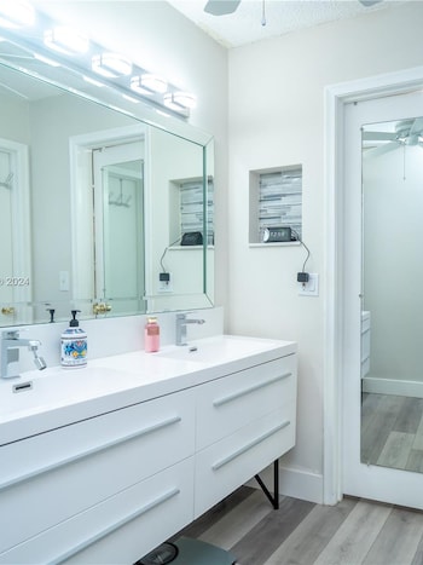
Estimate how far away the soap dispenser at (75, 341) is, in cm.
164.5
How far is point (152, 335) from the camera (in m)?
2.01
